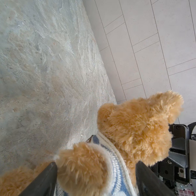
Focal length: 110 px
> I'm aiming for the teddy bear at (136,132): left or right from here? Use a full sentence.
The teddy bear at (136,132) lies to the gripper's right.
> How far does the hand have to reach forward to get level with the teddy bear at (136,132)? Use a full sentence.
To be level with the teddy bear at (136,132), the gripper must still advance 3.5 cm.
